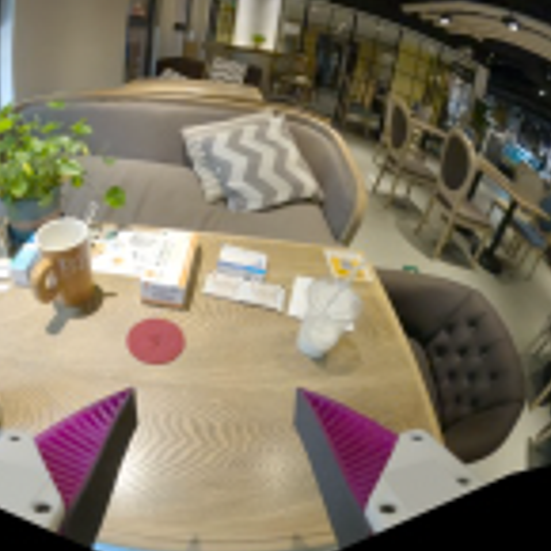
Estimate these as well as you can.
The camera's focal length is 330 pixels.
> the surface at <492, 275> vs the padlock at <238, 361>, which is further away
I'd need a view that shows the padlock, and this one doesn't.
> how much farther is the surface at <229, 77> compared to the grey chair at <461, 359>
The difference in camera distance, the surface at <229, 77> minus the grey chair at <461, 359>, is 8.5 ft.
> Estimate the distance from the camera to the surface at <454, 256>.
Measured from the camera, the surface at <454, 256> is 8.5 ft away.
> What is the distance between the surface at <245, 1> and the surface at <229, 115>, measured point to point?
The segment joining the surface at <245, 1> and the surface at <229, 115> has a length of 13.2 ft.
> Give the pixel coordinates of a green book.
I can't see the green book here.
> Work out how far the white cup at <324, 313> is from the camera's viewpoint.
The white cup at <324, 313> has a depth from the camera of 1.5 ft.
